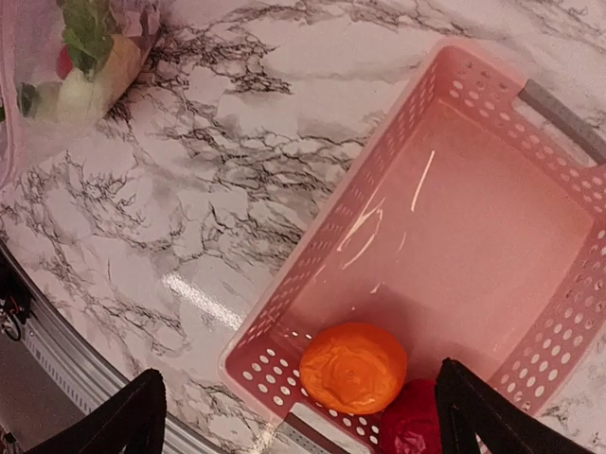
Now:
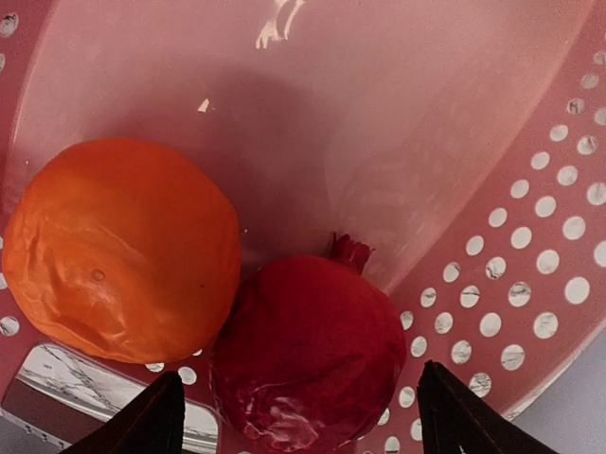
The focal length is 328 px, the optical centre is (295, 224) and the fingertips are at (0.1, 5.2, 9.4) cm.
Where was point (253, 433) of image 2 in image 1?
[395, 445]
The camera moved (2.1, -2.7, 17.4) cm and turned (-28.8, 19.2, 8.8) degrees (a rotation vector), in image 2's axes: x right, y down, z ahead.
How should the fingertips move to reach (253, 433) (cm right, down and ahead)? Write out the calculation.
In image 1: (395, 445)
Lens distortion: too large to triangulate
Depth by eye ≈ 8.5 cm
Right of the camera ≈ -1.3 cm
Down from the camera ≈ 6.4 cm
Offset = (right, down, depth) - fingertips = (-1.3, 6.4, 8.5) - (0.1, 5.2, 9.4) = (-1.4, 1.2, -0.9) cm
If I closed now, would that point be between the fingertips? yes
